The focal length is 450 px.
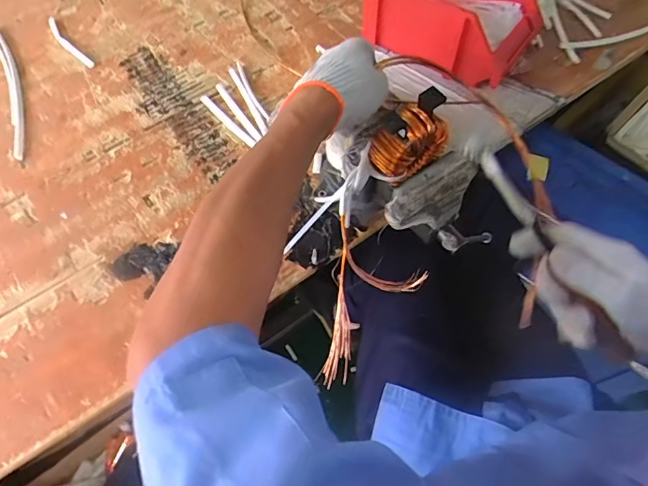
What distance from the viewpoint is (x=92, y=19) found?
0.800m

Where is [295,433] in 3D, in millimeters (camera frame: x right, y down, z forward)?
(-12, 79, 185)

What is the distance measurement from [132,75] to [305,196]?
375 mm

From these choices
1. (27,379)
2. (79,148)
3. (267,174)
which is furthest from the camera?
(79,148)

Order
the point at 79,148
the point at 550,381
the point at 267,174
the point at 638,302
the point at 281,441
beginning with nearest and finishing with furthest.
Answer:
1. the point at 281,441
2. the point at 267,174
3. the point at 638,302
4. the point at 550,381
5. the point at 79,148

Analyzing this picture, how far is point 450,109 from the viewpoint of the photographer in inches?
25.11

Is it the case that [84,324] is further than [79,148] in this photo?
No

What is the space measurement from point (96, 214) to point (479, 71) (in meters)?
0.592

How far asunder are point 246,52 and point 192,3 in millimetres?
182

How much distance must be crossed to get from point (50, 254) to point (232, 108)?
322 mm

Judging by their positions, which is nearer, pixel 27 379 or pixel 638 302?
pixel 638 302

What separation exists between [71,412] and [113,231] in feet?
0.730

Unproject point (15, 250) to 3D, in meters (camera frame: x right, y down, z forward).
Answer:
(-0.396, 0.009, 0.577)

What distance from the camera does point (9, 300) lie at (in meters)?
0.545

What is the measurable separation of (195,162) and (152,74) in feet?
0.674

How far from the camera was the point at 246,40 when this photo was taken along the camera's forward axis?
75.2cm

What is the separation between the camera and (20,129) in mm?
678

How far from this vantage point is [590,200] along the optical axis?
705 mm

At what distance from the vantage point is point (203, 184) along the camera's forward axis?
611 millimetres

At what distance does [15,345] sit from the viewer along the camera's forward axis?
0.519m

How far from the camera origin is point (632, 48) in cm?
67.1

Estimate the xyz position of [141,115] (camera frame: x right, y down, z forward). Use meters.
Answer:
(-0.279, -0.194, 0.685)

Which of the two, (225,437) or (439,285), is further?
(439,285)
